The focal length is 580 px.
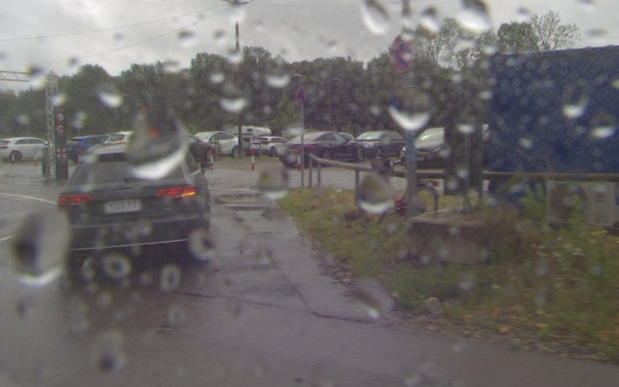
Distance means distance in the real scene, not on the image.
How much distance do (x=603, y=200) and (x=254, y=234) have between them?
4756mm

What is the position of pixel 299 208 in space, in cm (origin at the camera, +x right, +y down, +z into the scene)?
(-17, 26, 1110)

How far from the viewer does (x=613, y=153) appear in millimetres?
7400

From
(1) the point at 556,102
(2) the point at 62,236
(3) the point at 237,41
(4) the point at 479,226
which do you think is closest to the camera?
(4) the point at 479,226

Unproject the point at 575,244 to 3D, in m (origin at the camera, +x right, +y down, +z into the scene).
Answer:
(2.55, 0.46, 5.53)

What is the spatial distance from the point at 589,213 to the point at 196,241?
14.2ft

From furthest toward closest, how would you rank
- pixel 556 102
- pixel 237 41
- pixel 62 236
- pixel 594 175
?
pixel 237 41 → pixel 556 102 → pixel 594 175 → pixel 62 236

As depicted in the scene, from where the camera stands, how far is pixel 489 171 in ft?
27.4

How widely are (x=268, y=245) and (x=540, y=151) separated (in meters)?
3.95

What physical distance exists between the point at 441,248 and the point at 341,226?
272 centimetres

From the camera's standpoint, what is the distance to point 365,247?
278 inches

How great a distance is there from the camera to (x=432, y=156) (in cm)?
2037

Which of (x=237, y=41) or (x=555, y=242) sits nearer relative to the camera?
(x=555, y=242)

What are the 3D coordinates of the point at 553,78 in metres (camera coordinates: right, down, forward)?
(3.33, -1.50, 7.76)

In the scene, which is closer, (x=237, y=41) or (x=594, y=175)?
(x=594, y=175)

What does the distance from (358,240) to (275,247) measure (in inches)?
48.8

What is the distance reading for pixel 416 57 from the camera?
623 cm

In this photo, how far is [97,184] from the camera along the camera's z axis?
6329 millimetres

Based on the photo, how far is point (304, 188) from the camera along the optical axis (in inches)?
547

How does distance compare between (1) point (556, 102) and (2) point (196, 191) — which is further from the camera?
(1) point (556, 102)

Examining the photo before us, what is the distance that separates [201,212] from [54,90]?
16.0m

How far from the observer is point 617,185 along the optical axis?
7.09 meters

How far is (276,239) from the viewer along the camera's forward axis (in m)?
8.53
